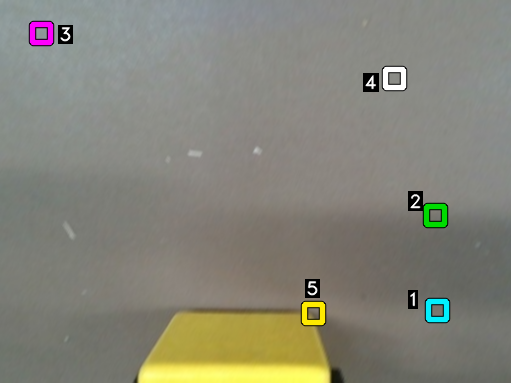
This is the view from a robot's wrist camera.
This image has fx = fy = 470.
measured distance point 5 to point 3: 13.5cm
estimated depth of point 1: 16.3cm
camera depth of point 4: 15.6cm
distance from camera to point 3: 16.6cm
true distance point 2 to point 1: 3.5cm
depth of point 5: 16.8cm
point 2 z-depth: 16.0cm
